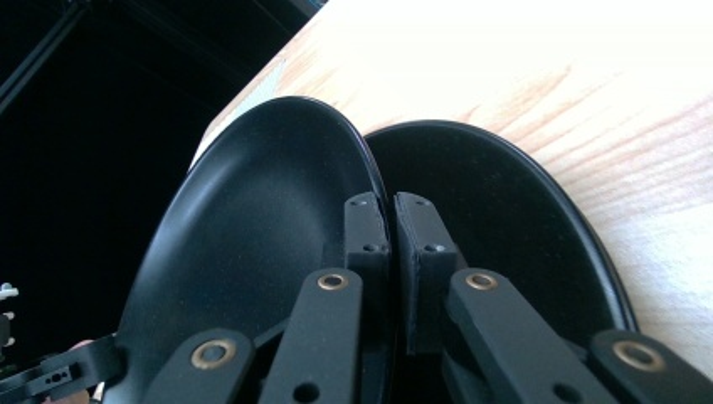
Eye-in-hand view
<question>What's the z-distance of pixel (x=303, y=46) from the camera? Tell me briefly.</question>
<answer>The depth of pixel (x=303, y=46) is 49.6 centimeters.</answer>
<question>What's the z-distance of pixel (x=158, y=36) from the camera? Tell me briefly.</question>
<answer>The depth of pixel (x=158, y=36) is 129.1 centimeters.</answer>
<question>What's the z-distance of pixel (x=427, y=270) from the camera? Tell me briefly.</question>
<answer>The depth of pixel (x=427, y=270) is 7.3 centimeters.</answer>
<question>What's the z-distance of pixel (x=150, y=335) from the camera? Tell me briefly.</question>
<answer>The depth of pixel (x=150, y=335) is 19.6 centimeters.</answer>
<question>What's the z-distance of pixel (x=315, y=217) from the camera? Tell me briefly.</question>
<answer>The depth of pixel (x=315, y=217) is 15.7 centimeters.</answer>
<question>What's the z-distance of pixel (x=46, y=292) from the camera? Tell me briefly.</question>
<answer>The depth of pixel (x=46, y=292) is 114.3 centimeters.</answer>
